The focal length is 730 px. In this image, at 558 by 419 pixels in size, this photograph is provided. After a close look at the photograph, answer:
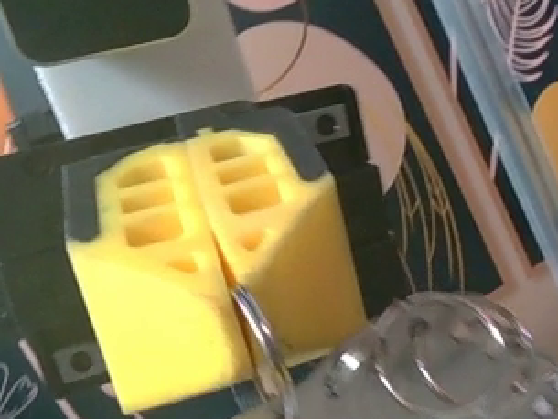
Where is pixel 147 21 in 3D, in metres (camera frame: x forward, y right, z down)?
(0.177, -0.030, -0.043)

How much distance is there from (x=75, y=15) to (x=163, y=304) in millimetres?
83

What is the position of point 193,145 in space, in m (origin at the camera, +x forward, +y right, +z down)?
(0.163, -0.018, -0.014)

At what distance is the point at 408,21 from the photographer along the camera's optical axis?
2.870 ft

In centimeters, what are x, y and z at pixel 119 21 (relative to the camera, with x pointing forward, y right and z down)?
(17.5, -3.6, -4.3)

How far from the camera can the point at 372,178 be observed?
199mm

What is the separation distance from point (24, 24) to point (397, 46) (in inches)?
29.38

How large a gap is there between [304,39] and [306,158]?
0.725 meters

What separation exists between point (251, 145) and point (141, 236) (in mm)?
38

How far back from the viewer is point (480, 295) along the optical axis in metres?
0.896

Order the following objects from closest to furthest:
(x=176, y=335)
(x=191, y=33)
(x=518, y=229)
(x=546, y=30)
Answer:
1. (x=176, y=335)
2. (x=191, y=33)
3. (x=546, y=30)
4. (x=518, y=229)

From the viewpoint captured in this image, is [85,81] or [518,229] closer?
[85,81]

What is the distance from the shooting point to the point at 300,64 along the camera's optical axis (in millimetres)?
849

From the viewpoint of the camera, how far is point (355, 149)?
0.670 ft

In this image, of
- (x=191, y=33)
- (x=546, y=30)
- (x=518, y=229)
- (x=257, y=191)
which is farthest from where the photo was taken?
(x=518, y=229)

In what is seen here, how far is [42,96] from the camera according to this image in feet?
0.847

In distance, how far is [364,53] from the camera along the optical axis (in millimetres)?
865

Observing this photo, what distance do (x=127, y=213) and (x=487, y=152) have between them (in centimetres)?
80.8

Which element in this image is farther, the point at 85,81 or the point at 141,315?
the point at 85,81

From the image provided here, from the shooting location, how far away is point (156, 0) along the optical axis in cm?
17.5

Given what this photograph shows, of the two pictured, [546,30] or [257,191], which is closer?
[257,191]

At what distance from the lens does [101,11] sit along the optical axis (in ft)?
0.568

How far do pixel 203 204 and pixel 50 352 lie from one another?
0.077 metres
